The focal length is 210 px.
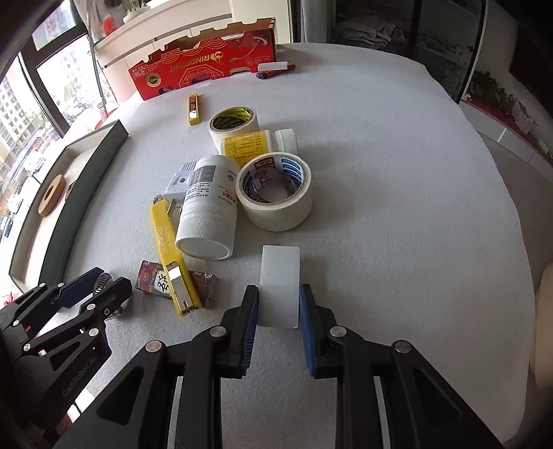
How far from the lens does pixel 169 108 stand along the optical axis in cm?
27.3

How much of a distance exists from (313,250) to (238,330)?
0.083 meters

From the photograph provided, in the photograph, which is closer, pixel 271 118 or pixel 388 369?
pixel 388 369

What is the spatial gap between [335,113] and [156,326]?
282 mm

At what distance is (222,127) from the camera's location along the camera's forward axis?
194 millimetres

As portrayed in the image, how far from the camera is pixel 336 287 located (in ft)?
0.443

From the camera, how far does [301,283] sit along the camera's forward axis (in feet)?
0.454

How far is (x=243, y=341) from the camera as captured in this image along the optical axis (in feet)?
0.247

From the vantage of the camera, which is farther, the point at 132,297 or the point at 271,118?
the point at 271,118

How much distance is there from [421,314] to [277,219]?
12.3 centimetres

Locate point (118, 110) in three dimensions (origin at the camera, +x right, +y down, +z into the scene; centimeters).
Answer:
(-38.4, -30.2, 33.2)

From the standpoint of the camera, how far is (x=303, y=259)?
145mm

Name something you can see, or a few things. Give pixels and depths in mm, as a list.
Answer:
- clamp [104, 278]: 133 mm
- white rectangular block [280, 273]: 124 mm

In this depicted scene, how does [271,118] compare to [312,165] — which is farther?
[271,118]

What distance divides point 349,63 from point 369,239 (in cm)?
39.3

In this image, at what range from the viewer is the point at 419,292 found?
12.6 centimetres

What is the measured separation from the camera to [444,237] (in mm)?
141

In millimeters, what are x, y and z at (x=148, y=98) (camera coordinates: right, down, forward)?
(-277, -292, 318)
